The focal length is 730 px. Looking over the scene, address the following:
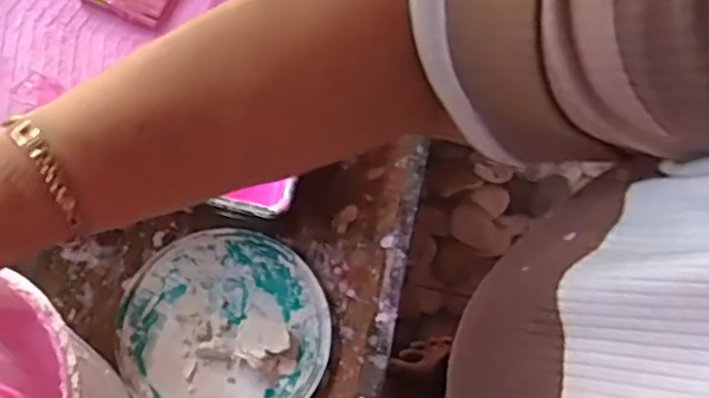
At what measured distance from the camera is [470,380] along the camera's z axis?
30.1 centimetres

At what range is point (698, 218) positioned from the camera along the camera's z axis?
0.808ft

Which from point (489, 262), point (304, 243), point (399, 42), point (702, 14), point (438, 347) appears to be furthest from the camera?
point (489, 262)

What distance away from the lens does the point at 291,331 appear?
1.746ft

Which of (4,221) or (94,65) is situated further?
(94,65)

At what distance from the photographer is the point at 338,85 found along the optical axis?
0.952ft

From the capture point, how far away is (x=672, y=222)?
0.256 meters

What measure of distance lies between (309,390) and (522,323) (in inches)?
10.73

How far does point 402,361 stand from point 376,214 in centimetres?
65.1

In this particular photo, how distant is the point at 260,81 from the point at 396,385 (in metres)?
0.971

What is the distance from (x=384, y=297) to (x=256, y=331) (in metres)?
0.104

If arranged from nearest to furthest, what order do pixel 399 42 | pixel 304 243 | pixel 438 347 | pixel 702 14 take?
pixel 702 14 → pixel 399 42 → pixel 304 243 → pixel 438 347

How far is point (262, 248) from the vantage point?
1.833 ft

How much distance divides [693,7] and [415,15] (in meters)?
0.100

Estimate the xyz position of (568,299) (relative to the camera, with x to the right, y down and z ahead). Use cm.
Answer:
(7.3, 3.5, 26.4)

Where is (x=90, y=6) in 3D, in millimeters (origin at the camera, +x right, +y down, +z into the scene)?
(-221, -162, 584)

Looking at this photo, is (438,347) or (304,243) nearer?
(304,243)

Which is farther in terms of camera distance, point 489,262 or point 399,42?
point 489,262

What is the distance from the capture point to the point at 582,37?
23.9 cm

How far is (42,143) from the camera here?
245mm

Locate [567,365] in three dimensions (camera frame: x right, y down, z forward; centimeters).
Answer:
(7.3, 5.8, 26.5)

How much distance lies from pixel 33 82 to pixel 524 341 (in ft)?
1.466

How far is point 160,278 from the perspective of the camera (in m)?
0.542
